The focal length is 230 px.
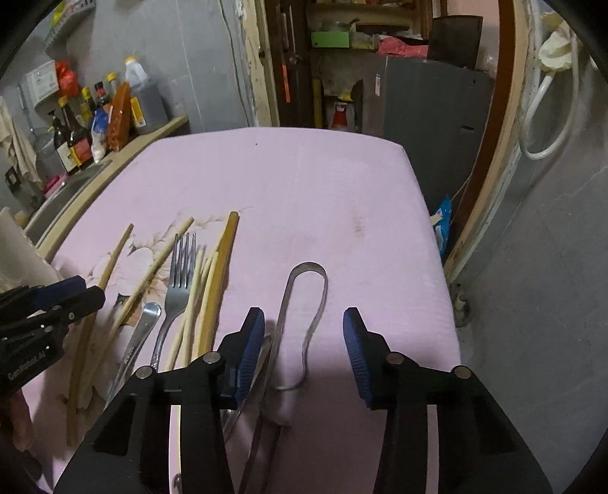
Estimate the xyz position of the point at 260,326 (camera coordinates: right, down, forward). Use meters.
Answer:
(-0.020, 0.036, 0.110)

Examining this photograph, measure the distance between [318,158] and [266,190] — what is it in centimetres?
8.0

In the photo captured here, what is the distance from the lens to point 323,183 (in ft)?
0.724

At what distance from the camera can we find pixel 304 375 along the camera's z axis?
0.113 m

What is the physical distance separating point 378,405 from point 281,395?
0.063 metres

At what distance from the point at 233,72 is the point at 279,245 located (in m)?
0.536

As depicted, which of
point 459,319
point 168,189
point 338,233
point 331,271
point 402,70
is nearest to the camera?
point 331,271

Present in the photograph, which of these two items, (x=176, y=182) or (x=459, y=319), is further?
(x=459, y=319)

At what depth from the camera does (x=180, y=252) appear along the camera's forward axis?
0.588 ft

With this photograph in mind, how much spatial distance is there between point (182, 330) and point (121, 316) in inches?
2.57

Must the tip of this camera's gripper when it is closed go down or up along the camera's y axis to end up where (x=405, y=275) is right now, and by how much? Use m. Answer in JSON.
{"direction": "up", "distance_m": 0.022}

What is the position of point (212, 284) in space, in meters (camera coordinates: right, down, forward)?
(-0.061, 0.021, 0.152)

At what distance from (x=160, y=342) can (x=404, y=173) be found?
0.921 feet

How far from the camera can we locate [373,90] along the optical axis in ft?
2.702

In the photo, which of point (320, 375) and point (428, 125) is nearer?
point (320, 375)

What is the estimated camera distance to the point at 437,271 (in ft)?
0.486

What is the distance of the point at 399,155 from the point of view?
26.6cm

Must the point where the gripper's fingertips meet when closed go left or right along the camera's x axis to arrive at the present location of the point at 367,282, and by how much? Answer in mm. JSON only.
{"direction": "right", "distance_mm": 42}

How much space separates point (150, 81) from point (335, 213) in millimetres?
630

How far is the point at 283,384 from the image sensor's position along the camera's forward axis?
0.110 m

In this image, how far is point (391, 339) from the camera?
120mm

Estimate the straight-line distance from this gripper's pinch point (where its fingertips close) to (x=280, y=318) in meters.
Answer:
0.016

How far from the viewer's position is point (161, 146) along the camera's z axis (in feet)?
1.160

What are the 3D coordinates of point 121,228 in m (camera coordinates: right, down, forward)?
(-0.209, -0.029, 0.211)

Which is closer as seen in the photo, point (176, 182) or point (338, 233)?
point (338, 233)

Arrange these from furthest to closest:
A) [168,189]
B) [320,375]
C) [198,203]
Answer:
[168,189], [198,203], [320,375]

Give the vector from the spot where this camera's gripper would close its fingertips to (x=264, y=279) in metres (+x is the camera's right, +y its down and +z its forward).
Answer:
(-0.026, -0.019, 0.027)
